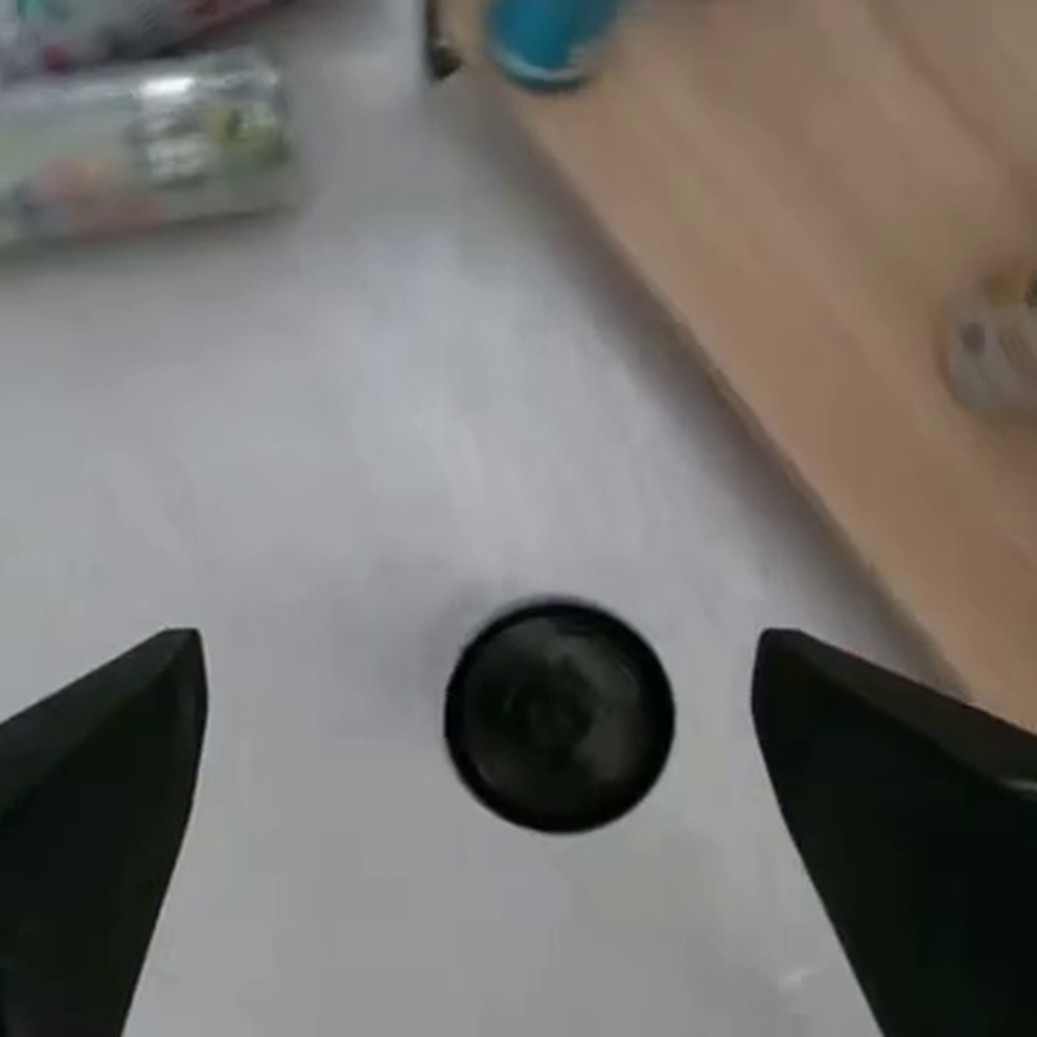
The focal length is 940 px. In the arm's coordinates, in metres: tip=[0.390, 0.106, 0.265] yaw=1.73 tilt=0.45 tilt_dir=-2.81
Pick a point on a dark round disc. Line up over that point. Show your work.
Dark round disc: at (560, 689)
Spot straight below the gripper: (487, 634)
Error right in the picture ≈ 0.017 m
Error up in the picture ≈ -0.013 m
Picture right, in the arm's axes = (cos(yaw), sin(yaw)) = (cos(1.73), sin(1.73)) = (-0.159, 0.987)
Picture up, in the arm's axes = (-sin(yaw), cos(yaw)) = (-0.987, -0.159)
Move = error right * picture right + error up * picture up = 0.017 * (-0.159, 0.987) + (-0.013) * (-0.987, -0.159) = (0.010, 0.019) m
New position = tip + move = (0.390, 0.106) + (0.010, 0.019) = (0.400, 0.125) m
Distance to move = sqrt(0.010^2 + 0.019^2) = 0.021 m
Lined up before the move (within 0.02 m)? 0.021 >= 0.02, so no
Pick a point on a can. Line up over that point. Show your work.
Can: at (560, 53)
Spot straight below the gripper: (487, 634)
Error right in the picture ≈ 0.026 m
Error up in the picture ≈ 0.193 m
Picture right, in the arm's axes = (cos(yaw), sin(yaw)) = (cos(1.73), sin(1.73)) = (-0.159, 0.987)
Picture up, in the arm's axes = (-sin(yaw), cos(yaw)) = (-0.987, -0.159)
Move = error right * picture right + error up * picture up = 0.026 * (-0.159, 0.987) + 0.193 * (-0.987, -0.159) = (-0.195, -0.005) m
New position = tip + move = (0.390, 0.106) + (-0.195, -0.005) = (0.195, 0.101) m
Distance to move = sqrt((-0.195)^2 + (-0.005)^2) = 0.195 m
Lined up before the move (within 0.02 m)? 0.195 >= 0.02, so no
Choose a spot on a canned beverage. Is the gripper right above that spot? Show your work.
Canned beverage: at (151, 145)
Spot straight below the gripper: (487, 634)
Error right in the picture ≈ -0.121 m
Error up in the picture ≈ 0.172 m
Picture right, in the arm's axes = (cos(yaw), sin(yaw)) = (cos(1.73), sin(1.73)) = (-0.159, 0.987)
Picture up, in the arm's axes = (-sin(yaw), cos(yaw)) = (-0.987, -0.159)
Move = error right * picture right + error up * picture up = -0.121 * (-0.159, 0.987) + 0.172 * (-0.987, -0.159) = (-0.151, -0.147) m
New position = tip + move = (0.390, 0.106) + (-0.151, -0.147) = (0.239, -0.041) m
Distance to move = sqrt((-0.151)^2 + (-0.147)^2) = 0.211 m
Lined up (within 0.02 m)? 0.211 >= 0.02, so no
